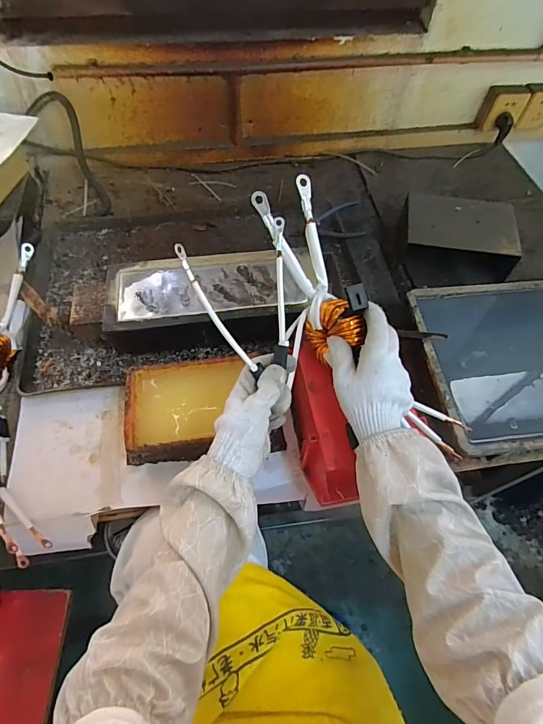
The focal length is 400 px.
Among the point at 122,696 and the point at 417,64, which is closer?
the point at 122,696

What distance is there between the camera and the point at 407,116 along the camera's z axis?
3.195 ft

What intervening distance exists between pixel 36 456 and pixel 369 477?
47.4cm

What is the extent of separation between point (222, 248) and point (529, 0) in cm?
78.8

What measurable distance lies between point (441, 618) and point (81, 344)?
62.8cm

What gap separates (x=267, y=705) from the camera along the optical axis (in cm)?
40.2

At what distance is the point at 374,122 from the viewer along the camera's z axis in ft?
3.185

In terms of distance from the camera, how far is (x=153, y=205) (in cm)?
88.1

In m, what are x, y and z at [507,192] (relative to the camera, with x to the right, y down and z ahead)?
(0.565, -0.406, 0.960)

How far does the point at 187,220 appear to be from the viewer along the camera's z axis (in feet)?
2.771

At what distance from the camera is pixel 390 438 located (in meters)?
0.423

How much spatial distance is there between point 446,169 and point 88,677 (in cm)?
112.5

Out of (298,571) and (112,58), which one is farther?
(298,571)

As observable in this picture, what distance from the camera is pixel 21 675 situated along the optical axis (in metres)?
0.520

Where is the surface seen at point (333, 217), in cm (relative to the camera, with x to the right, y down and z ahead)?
(13.0, -30.6, 84.8)

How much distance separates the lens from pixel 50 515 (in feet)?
1.765

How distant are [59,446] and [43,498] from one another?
0.250 feet

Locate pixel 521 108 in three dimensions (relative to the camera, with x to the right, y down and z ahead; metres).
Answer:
(0.592, -0.599, 0.951)

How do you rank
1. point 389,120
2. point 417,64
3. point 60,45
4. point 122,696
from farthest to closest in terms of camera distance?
point 389,120
point 417,64
point 60,45
point 122,696

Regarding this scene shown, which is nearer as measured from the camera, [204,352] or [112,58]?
[204,352]

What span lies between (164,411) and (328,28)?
0.826m

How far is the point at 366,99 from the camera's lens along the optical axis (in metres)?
0.925

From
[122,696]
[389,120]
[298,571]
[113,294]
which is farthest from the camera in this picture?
[298,571]
